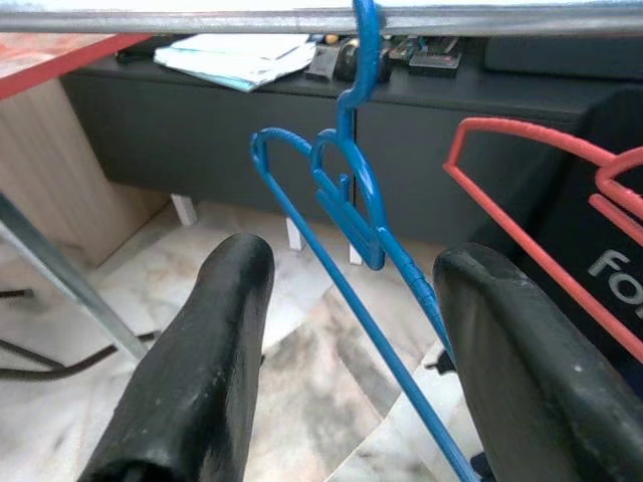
Q1. the depth at the spot at [112, 89]?
A: 91.1 cm
B: 327.4 cm
C: 172.7 cm
D: 620.7 cm
A1. A

Q2. At what distance from the camera does the spot at [74, 459] appear?
A: 79.6 cm
B: 341.1 cm
C: 164.8 cm
A2. A

Q3. Depth-wise, the spot at [124, 241] or the spot at [286, 394]: which comes first?
A: the spot at [286, 394]
B: the spot at [124, 241]
A3. A

Q4. Determine whether the spot at [549, 350] or the spot at [106, 19] is closer to the camera.
A: the spot at [549, 350]
B: the spot at [106, 19]
A4. A

Q5. What is the depth value of the spot at [177, 340]?
A: 28.7 cm
B: 6.3 cm
C: 2.9 cm
D: 13.4 cm
A5. B

